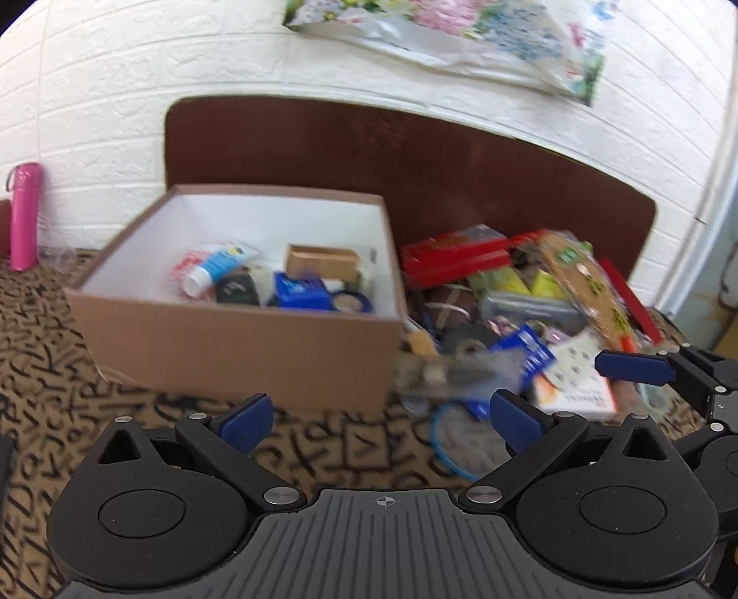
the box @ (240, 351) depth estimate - 0.251 metres
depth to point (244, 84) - 0.364 metres
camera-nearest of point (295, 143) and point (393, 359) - point (393, 359)
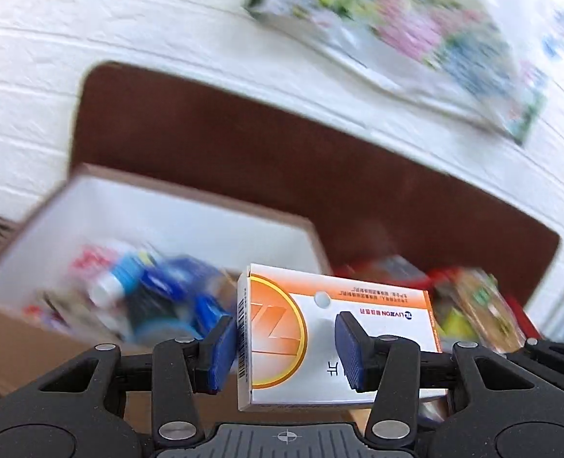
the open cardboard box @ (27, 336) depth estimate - 0.184 metres
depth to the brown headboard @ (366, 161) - 0.460 metres
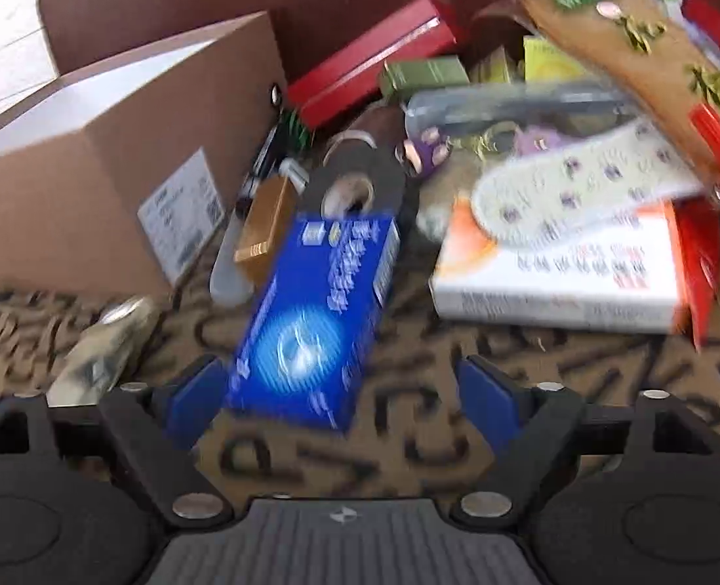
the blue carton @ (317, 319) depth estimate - 0.214 metres
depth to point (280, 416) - 0.204 metres
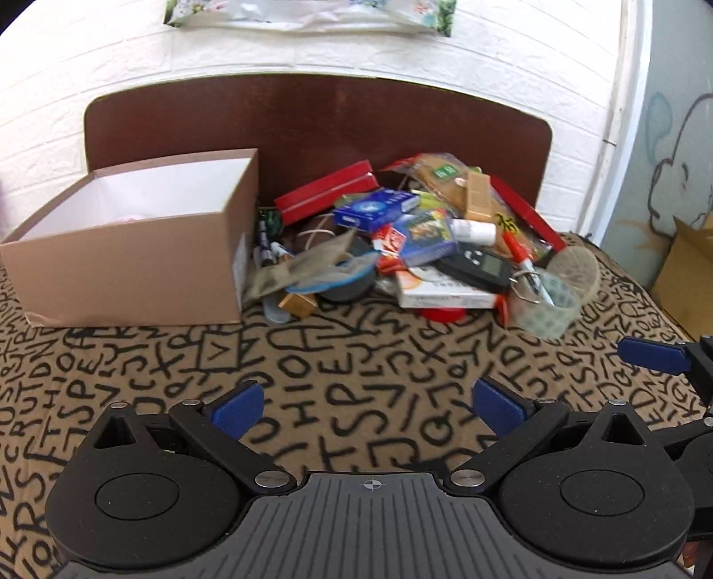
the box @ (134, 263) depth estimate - 0.243 metres
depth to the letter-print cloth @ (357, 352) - 0.306 metres
